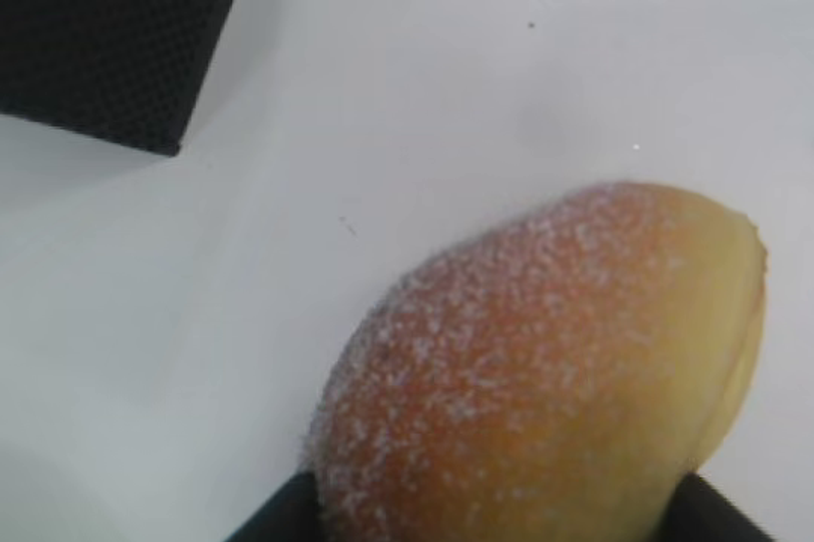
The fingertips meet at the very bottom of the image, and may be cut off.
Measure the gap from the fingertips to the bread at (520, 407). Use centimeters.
2.8 centimeters.

